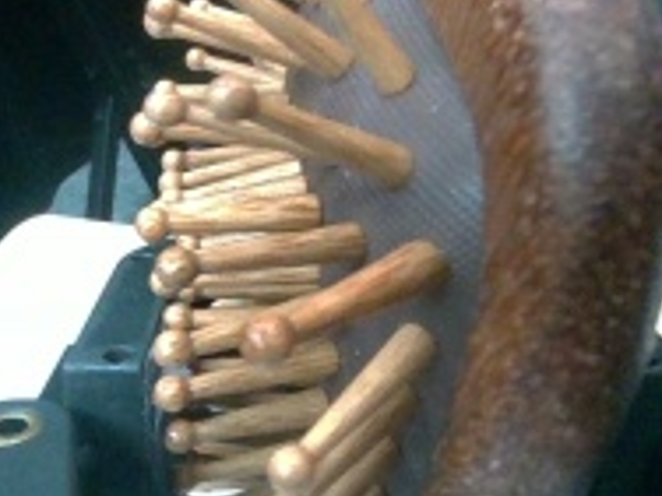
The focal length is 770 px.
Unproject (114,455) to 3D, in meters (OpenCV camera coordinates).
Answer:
(-0.022, 0.021, 0.077)

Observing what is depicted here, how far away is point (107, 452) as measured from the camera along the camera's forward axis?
77 mm

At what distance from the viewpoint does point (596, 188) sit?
0.052 meters

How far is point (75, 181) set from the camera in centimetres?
154.2

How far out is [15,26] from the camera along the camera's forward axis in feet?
4.437

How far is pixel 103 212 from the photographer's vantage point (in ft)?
4.817

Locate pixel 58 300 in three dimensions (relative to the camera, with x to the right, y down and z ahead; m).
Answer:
(-0.180, 0.035, 0.490)

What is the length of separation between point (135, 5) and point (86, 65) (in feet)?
0.492

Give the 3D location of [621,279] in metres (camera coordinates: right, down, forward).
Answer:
(0.019, 0.002, 0.053)

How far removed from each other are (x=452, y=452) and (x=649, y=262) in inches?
0.81

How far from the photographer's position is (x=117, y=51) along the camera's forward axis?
1438mm

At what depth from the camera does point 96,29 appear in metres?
1.392

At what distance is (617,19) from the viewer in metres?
0.052

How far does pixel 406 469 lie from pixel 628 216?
36 millimetres

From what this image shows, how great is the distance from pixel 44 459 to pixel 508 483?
0.131 feet

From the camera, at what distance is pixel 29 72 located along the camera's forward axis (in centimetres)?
138.9

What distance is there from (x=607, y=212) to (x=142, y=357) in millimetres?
48

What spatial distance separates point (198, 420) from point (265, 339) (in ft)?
0.074
